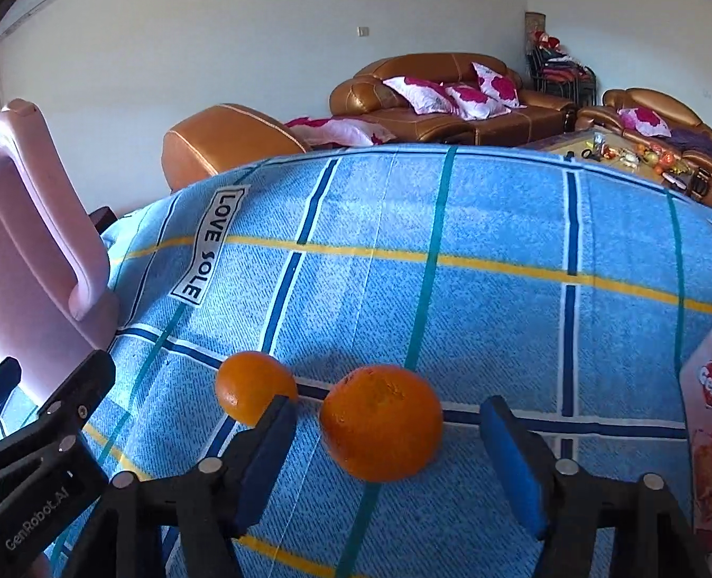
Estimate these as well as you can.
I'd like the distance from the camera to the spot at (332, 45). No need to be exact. Depth: 1.84 m.
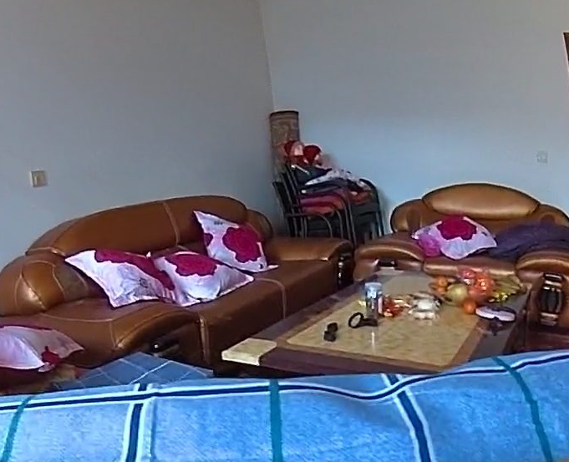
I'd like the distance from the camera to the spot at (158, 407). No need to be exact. Depth: 0.27 m.
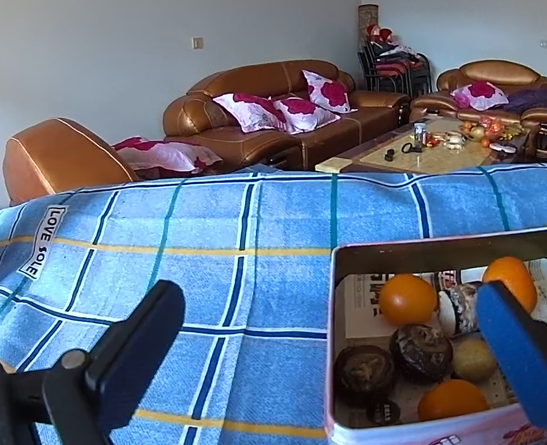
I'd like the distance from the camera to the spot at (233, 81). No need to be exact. Depth: 2.52 m.
